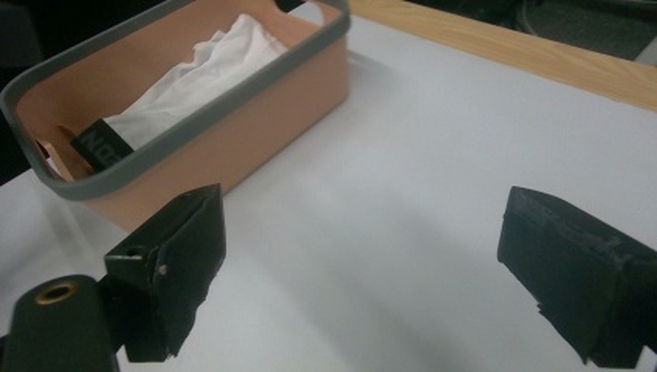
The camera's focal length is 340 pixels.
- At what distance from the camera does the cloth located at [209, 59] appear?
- 14.9 inches
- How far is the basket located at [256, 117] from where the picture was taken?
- 10.4 inches
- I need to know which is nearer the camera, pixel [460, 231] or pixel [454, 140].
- pixel [460, 231]
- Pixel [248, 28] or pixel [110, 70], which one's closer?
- pixel [110, 70]
